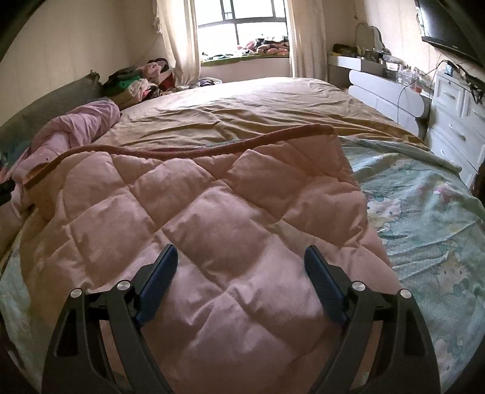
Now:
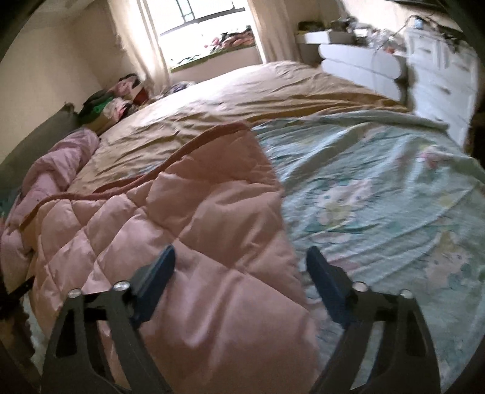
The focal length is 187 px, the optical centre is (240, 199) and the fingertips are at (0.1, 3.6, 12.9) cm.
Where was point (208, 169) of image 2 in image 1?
[309, 161]
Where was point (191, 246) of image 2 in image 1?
[302, 229]
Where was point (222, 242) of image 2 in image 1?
[334, 226]
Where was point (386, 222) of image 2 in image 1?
[412, 235]
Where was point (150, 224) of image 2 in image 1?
[242, 199]
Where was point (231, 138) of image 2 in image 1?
[328, 138]
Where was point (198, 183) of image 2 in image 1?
[297, 171]
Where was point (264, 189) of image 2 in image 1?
[353, 189]
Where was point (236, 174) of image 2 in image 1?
[329, 171]
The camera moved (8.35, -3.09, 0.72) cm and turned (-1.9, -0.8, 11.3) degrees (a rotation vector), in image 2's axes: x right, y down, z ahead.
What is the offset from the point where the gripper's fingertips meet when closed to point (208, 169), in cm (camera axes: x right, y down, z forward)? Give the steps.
Same point in image 1: (309, 161)
Lens distortion: small
Without the rotation = (309, 161) rotated by (1.9, 0.8, -11.3) degrees = (303, 141)
Shift in x = 303 - 208 = 95 px
Pixels from centre = 303 - 240 = 63 px
Depth = (focal length * move right - pixels from centre * move ahead) / shift = (187 * 8.35 - 63 * 0.72) / 95 = (1561.45 - 45.36) / 95 = 1516.09 / 95 = 16.0 cm
Right of the camera = (x - centre x) * depth / focal length = (208 - 240) * 16.0 / 187 = -2.7 cm
Down from the camera = (y - centre y) * depth / focal length = (169 - 199) * 16.0 / 187 = -2.6 cm
Offset = (right, down, depth) - fingertips = (-2.7, -2.6, 16.0) - (0.1, 3.6, 12.9) = (-2.8, -6.2, 3.1) cm
Is that point where the fingertips would close? no
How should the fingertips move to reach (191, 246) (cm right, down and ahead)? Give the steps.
Same point in image 1: (302, 229)
Lens distortion: small
Without the rotation = (302, 229) rotated by (1.9, 0.8, -11.3) degrees = (309, 210)
Shift in x = 309 - 191 = 118 px
Pixels from centre = 309 - 240 = 69 px
Depth = (focal length * move right - pixels from centre * move ahead) / shift = (187 * 8.35 - 69 * 0.72) / 118 = (1561.45 - 49.68) / 118 = 1511.77 / 118 = 12.8 cm
Right of the camera: about -3.5 cm
Down from the camera: about 3.4 cm
Offset = (right, down, depth) - fingertips = (-3.5, 3.4, 12.8) - (0.1, 3.6, 12.9) = (-3.6, -0.2, -0.1) cm
Is that point where the fingertips would close? maybe
